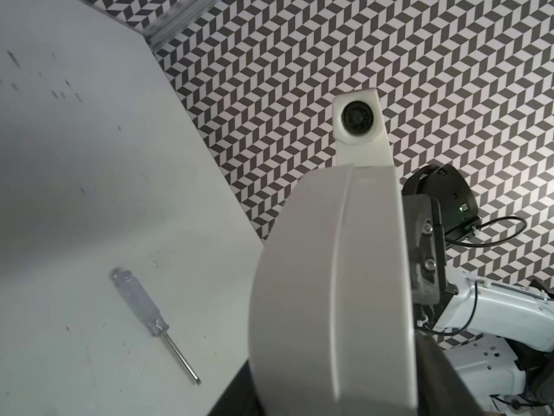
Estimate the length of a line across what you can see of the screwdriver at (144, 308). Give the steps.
True size ≈ 15.9 cm
Endpoints: (116, 268), (198, 384)
Size in the image = √((198 − 116)² + (384 − 268)²) = 142 px
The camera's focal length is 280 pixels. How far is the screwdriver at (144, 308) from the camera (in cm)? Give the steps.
Depth = focal length × true size / size in the image = 280 × 15.9 / 142 = 31.4 cm
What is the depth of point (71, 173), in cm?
31.4
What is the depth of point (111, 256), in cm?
31.0
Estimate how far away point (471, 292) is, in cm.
32.6
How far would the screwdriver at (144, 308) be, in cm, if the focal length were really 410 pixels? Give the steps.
Depth = focal length × true size / size in the image = 410 × 15.9 / 142 = 45.9 cm
